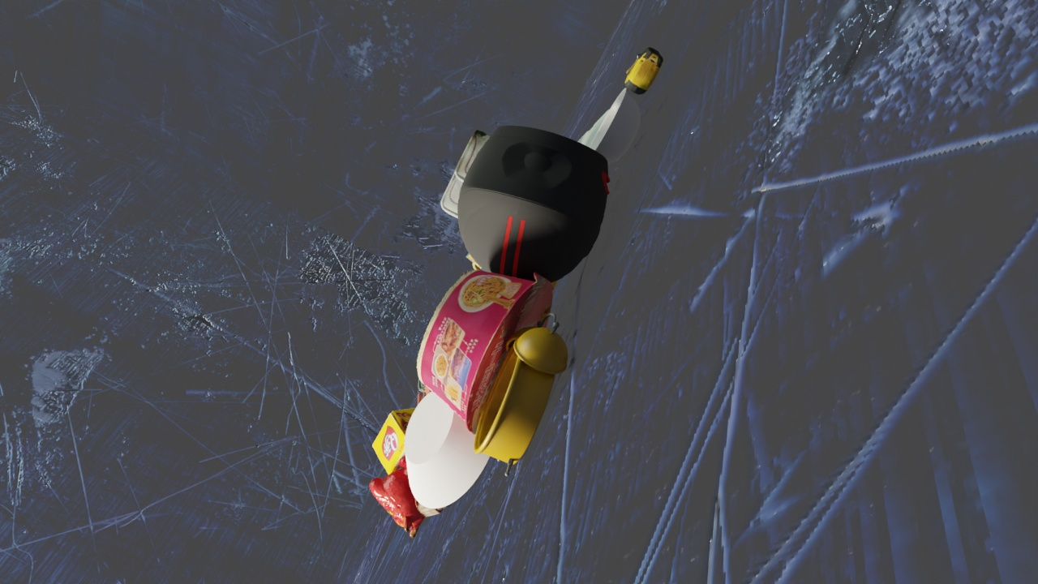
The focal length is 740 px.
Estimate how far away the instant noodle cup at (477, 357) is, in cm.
79.2
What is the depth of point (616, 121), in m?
0.952
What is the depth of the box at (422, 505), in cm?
95.0
